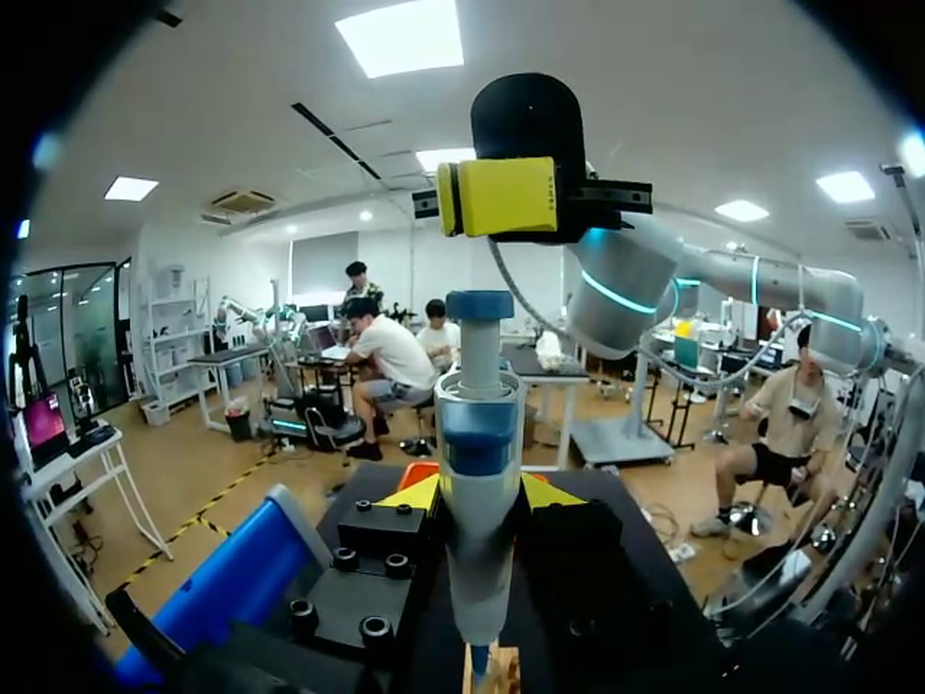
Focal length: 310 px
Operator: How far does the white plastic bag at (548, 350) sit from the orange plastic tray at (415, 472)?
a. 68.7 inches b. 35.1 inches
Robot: a. 68.7 inches
